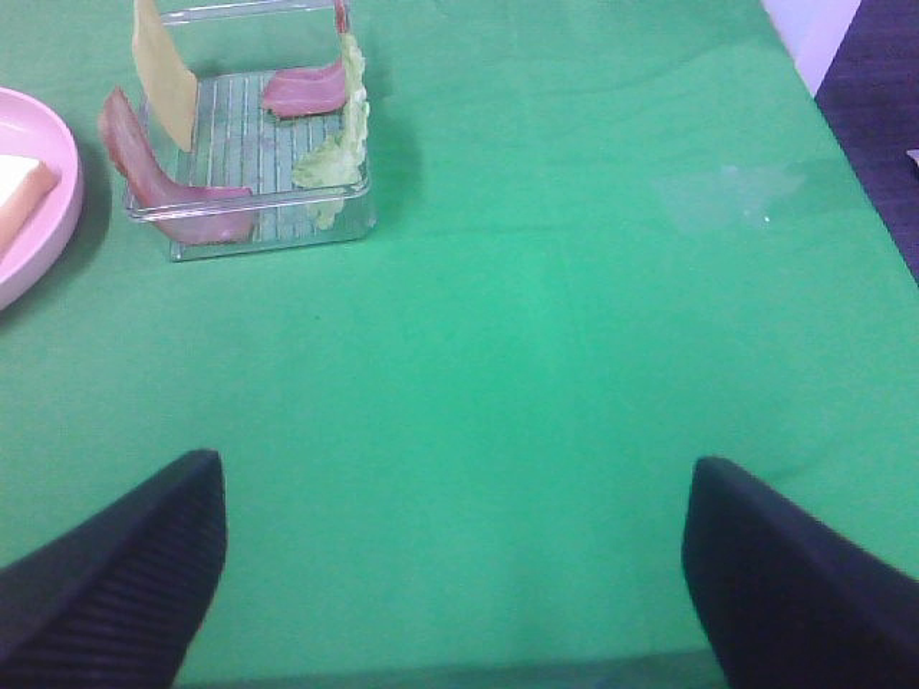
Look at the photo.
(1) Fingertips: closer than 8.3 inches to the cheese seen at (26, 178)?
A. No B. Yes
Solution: A
